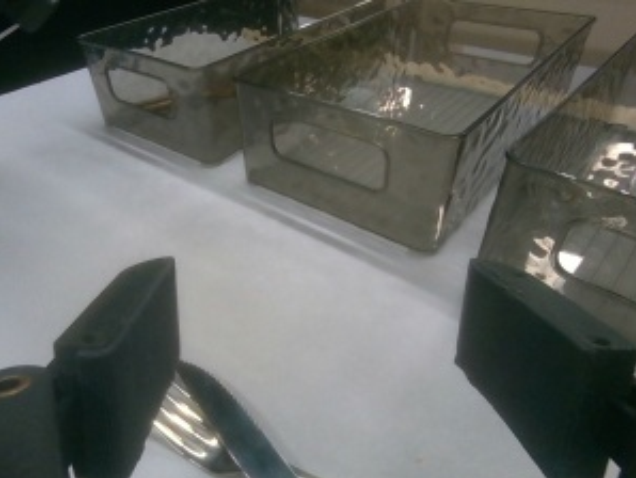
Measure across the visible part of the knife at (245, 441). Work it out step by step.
Physical size ≈ 1.3 cm
Edges: (231, 453), (259, 431)
Size in pixels = √((259 − 231)² + (453 − 431)²) = 36 px
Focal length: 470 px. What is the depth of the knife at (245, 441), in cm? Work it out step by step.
Distance = focal length × physical size ÷ size in pixels = 470 × 1.3 ÷ 36 = 17.0 cm
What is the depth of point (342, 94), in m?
0.411
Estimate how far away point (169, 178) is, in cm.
35.2
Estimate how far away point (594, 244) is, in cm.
26.9
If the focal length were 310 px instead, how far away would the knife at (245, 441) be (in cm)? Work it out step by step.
Distance = focal length × physical size ÷ size in pixels = 310 × 1.3 ÷ 36 = 11.2 cm
